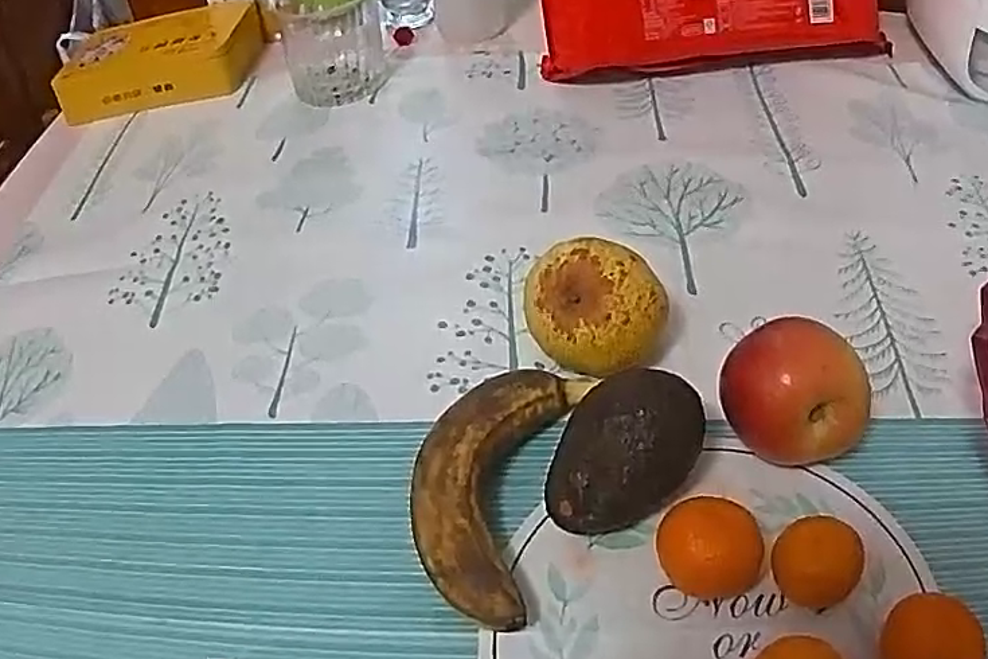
Q: A vertical partition drawn in the image halfway between the apple and the browned banana splits the picture in two. Which part holds the browned banana: left or right?
A: left
Q: If this photo were mirrored horizontally, would the browned banana appear to the right or left of the apple?
A: right
